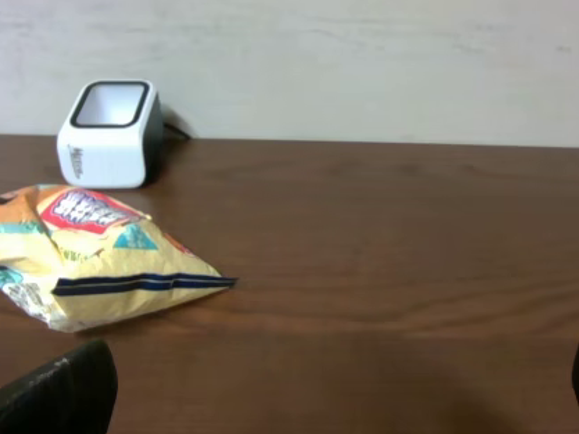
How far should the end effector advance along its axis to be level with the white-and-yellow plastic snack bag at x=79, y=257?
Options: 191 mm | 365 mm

191 mm

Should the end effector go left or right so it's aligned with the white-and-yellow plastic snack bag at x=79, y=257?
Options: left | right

left

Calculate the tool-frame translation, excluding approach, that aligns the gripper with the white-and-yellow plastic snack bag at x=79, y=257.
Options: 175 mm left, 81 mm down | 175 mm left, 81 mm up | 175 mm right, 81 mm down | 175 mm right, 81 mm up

175 mm left, 81 mm down

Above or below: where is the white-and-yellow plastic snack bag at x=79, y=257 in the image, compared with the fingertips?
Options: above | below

above

